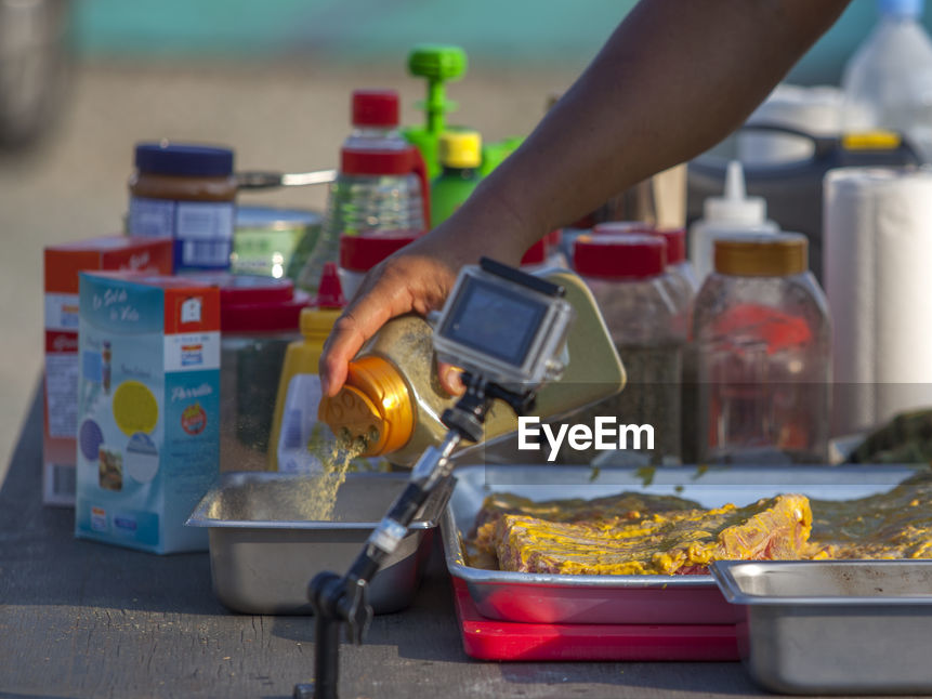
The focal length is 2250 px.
If you measured straight from the marinated meat near (x=775, y=527) to the red plastic tray near (x=588, y=640) with a ruler, what would you get (feet)?
0.6 feet
If you measured straight from the spot at pixel (x=299, y=625) to the black tripod clamp near (x=352, y=596) with a ruler, what would you get (feet)?
0.8 feet
If you measured straight from the spot at pixel (x=160, y=337) to the spot at pixel (x=234, y=596) with a ruler, what would you get (feet)?
0.9 feet
